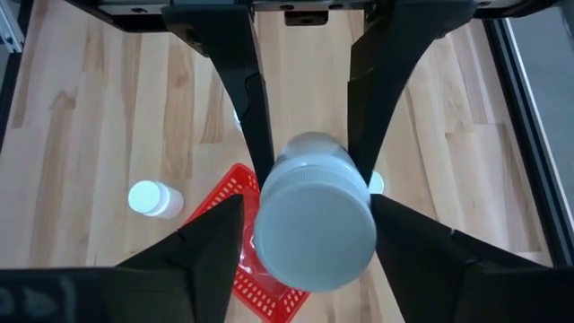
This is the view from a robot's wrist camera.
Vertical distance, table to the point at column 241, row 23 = 12.0in
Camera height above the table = 15.1in
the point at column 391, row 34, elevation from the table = 11.8in
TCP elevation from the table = 10.8in
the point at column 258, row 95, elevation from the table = 11.2in
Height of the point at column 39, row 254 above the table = 0.0in
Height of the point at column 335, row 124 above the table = 0.0in
